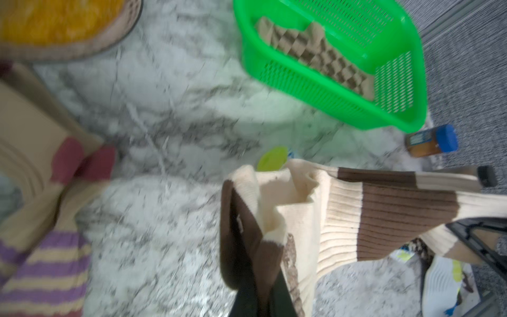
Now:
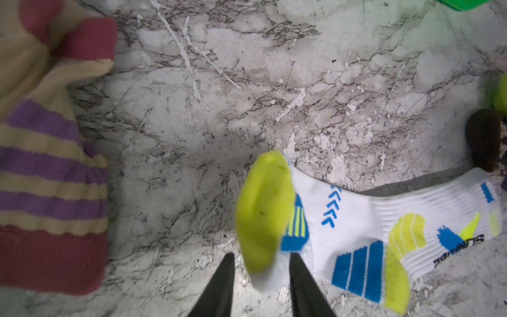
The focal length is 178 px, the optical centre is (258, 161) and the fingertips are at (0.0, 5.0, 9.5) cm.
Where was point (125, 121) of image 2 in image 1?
[109, 215]
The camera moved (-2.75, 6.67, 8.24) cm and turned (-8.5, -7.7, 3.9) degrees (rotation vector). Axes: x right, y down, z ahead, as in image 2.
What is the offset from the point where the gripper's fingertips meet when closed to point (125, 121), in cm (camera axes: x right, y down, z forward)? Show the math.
Same point in image 1: (109, 215)
Lens distortion: small, but non-square pixels can throw off triangulation
Depth by eye ≈ 14.6 cm
Right of the camera ≈ -11.0 cm
Down from the camera ≈ -3.1 cm
From the fingertips = (right, down, depth) − fingertips = (-11.0, -3.1, 14.6) − (0.0, 5.0, 9.5) = (-11.0, -8.1, 5.1) cm
Between the fingers? no
